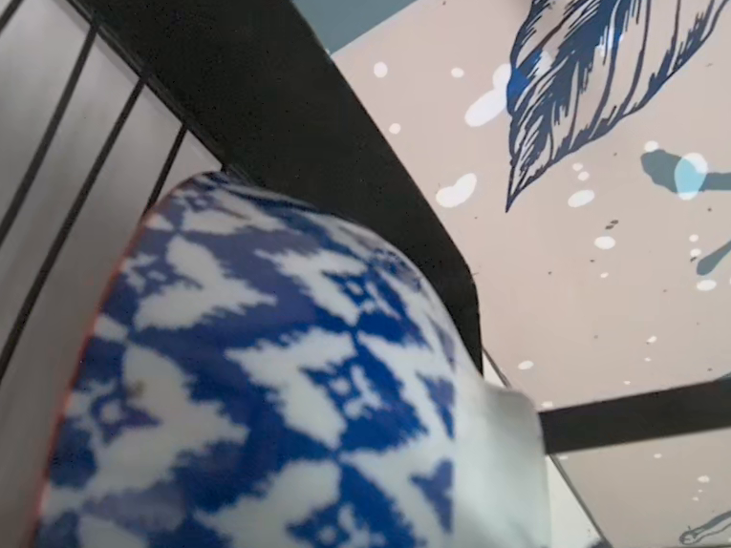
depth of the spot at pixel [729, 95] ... 35.5 cm
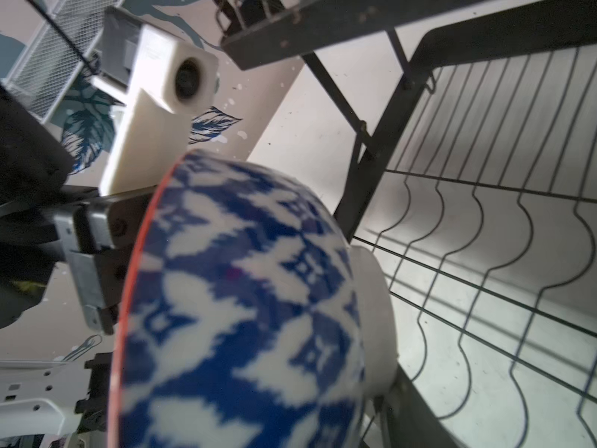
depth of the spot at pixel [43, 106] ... 40.2 cm
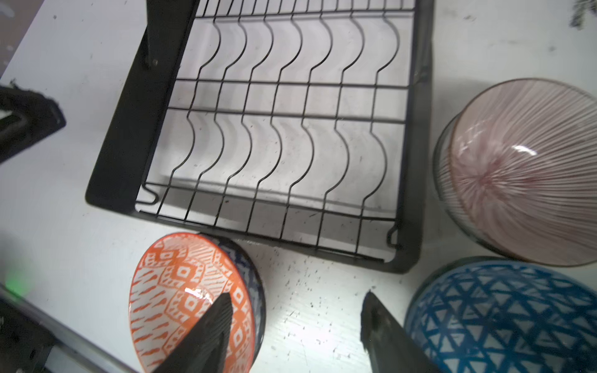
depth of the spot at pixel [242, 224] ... 22.9 cm
